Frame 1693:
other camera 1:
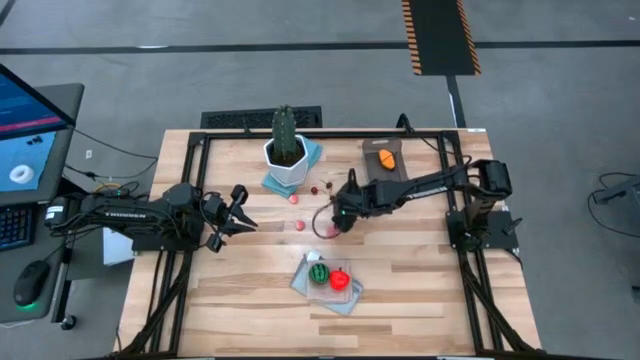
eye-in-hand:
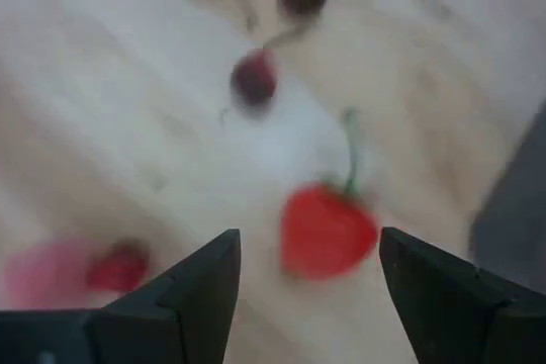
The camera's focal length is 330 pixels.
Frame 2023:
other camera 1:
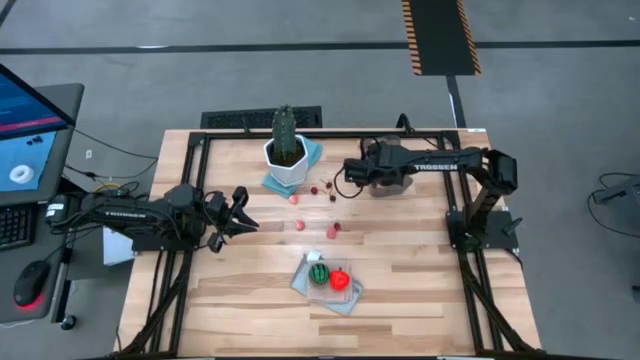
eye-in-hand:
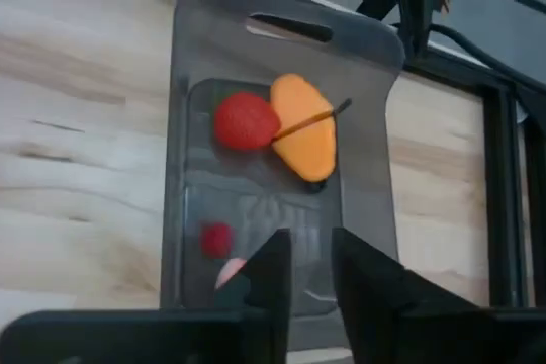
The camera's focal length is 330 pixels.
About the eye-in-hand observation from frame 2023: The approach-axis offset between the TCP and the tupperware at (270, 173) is 141 mm.
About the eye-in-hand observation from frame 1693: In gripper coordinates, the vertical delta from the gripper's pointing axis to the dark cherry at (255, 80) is 48 mm up.
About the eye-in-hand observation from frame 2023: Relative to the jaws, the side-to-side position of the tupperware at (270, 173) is 19 mm to the left.
